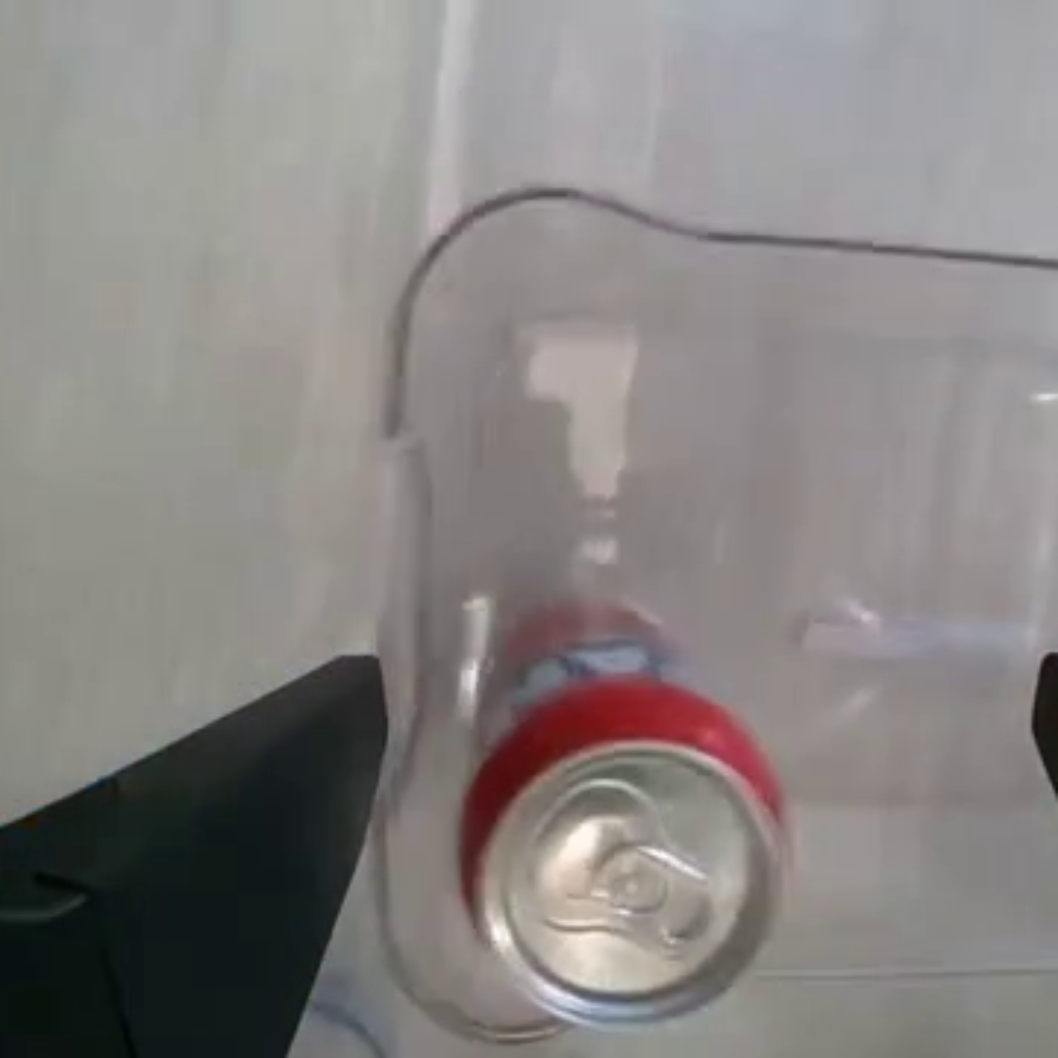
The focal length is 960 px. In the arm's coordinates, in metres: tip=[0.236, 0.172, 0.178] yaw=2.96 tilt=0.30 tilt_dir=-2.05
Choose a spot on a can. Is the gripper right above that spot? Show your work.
Can: at (624, 803)
Spot straight below the gripper: (611, 546)
Offset right in the image ≈ -0.004 m
Offset up in the image ≈ -0.042 m
Image right, in the arm's axes = (cos(yaw), sin(yaw)) = (cos(2.96), sin(2.96)) = (-0.984, 0.181)
Image up, in the arm's axes = (-sin(yaw), cos(yaw)) = (-0.181, -0.984)
Move = offset right · image right + offset up · image up = -0.004 · (-0.984, 0.181) + (-0.042) · (-0.181, -0.984) = (0.012, 0.041) m
Target = tip + move = (0.236, 0.172) + (0.012, 0.041) = (0.248, 0.213) m
Length of the move = √(0.012² + 0.041²) = 0.043 m
Lined up (within 0.02 m)? 0.043 ≥ 0.02, so no
